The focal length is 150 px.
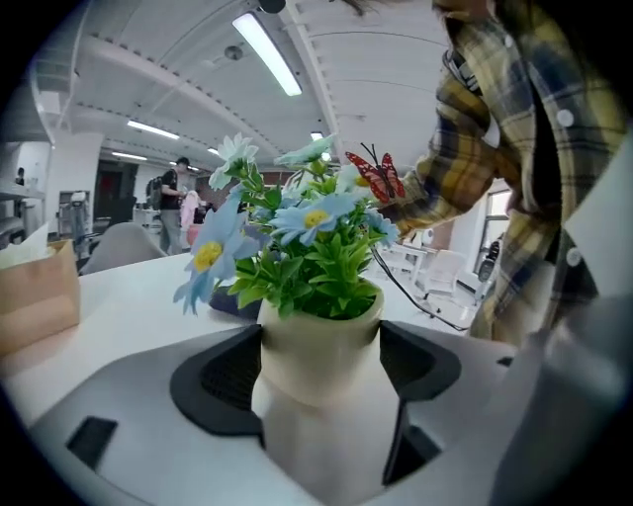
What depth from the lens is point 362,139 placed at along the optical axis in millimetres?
2836

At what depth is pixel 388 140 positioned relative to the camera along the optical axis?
263.7 centimetres

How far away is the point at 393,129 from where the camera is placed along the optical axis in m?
2.23

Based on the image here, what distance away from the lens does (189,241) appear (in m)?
1.72

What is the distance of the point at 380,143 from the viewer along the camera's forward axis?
2837mm

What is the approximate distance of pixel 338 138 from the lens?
9.237 feet
